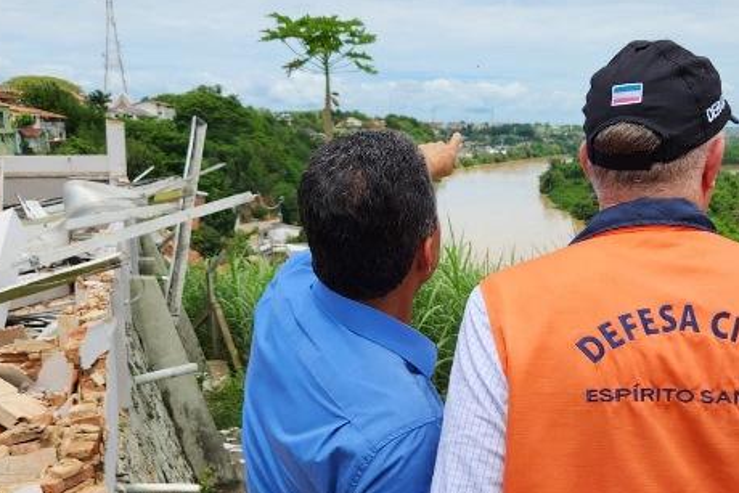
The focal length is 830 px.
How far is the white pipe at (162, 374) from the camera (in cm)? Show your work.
Endpoints: (134, 379), (198, 367)
Real size ≈ 32.9 cm
Apparent size = √((198 − 134)² + (379 − 367)²) = 65 px
Depth = focal length × real size ÷ apparent size = 830 × 32.9 ÷ 65 = 420.1 cm
